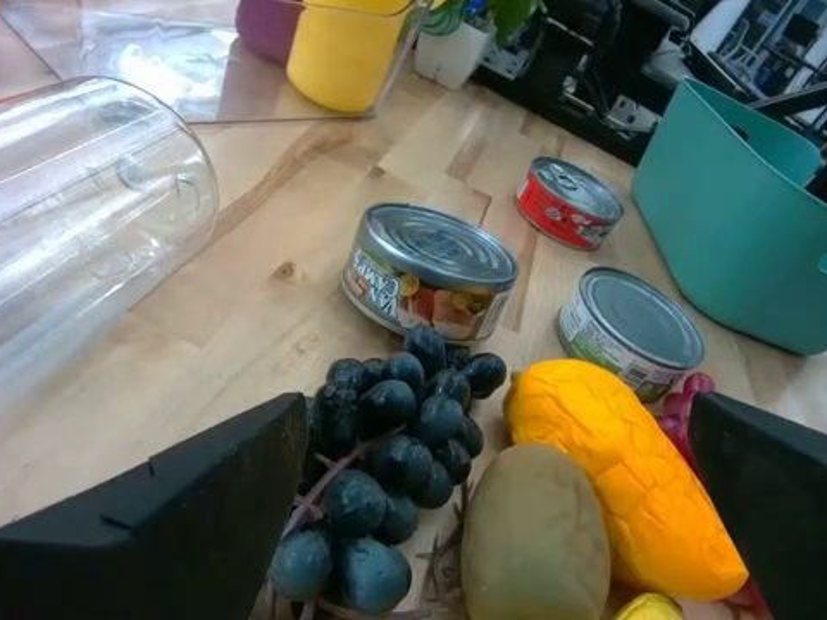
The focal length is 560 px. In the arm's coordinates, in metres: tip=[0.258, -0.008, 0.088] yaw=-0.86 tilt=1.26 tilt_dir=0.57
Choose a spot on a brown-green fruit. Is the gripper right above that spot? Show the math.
Brown-green fruit: at (534, 534)
Where the gripper would land: (384, 569)
Gap right in the picture: about 0.045 m
Gap up in the picture: about 0.018 m
Picture right, in the arm's axes = (cos(yaw), sin(yaw)) = (cos(-0.86), sin(-0.86)) = (0.652, -0.758)
Picture up, in the arm's axes = (-sin(yaw), cos(yaw)) = (0.758, 0.652)
Move = gap right * picture right + gap up * picture up = 0.045 * (0.652, -0.758) + 0.018 * (0.758, 0.652) = (0.043, -0.022) m
Target = tip + move = (0.258, -0.008) + (0.043, -0.022) = (0.301, -0.030) m
Distance to move = sqrt(0.043^2 + (-0.022)^2) = 0.048 m
Lined up (within 0.02 m)? 0.048 >= 0.02, so no
